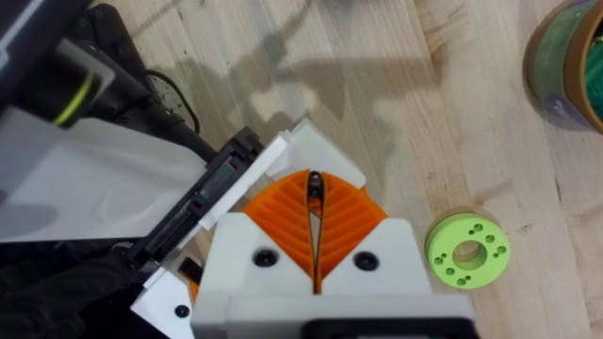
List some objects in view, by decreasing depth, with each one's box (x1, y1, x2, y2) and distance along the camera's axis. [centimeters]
lime green ring: [425, 213, 511, 289]; 38.7 cm
green brown container: [524, 0, 603, 134]; 28.6 cm

